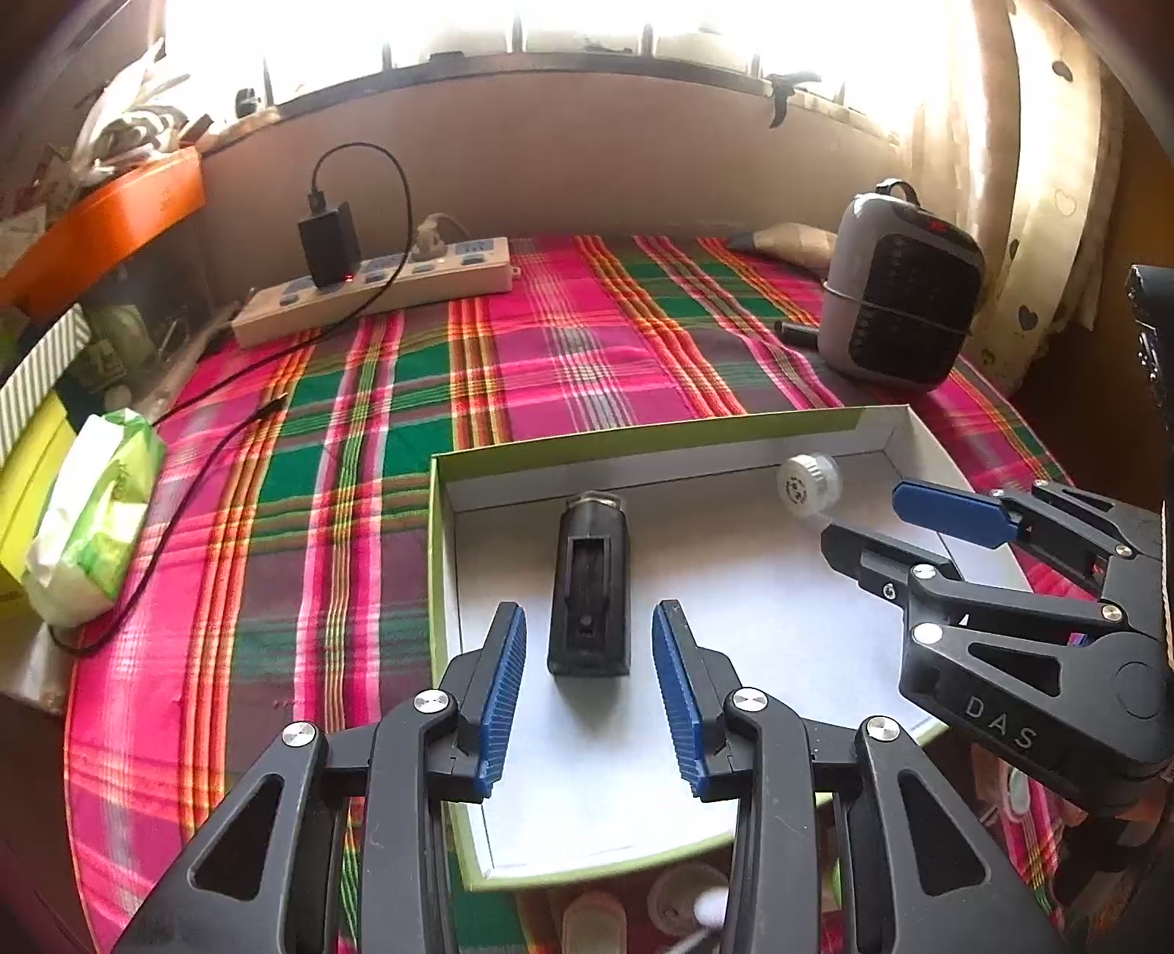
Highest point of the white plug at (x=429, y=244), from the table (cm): 5.1
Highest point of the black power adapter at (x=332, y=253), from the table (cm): 9.2
